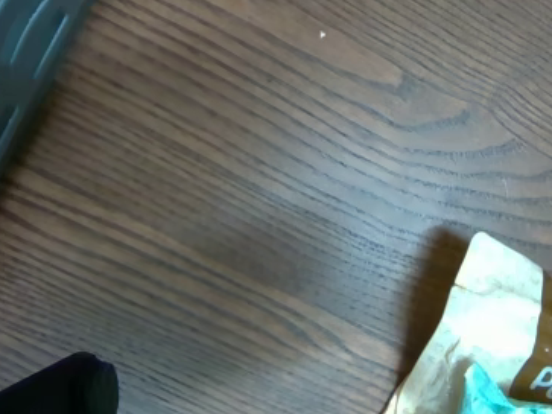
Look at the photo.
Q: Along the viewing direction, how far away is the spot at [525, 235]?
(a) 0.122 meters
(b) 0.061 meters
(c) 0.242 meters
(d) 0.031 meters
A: c
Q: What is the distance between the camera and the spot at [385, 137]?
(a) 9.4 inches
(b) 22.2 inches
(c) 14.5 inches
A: a
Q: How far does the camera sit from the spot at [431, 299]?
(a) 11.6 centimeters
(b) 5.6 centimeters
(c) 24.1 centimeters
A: c
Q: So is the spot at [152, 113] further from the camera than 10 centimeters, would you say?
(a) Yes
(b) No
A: a
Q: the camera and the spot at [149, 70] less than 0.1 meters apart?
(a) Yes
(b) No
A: b
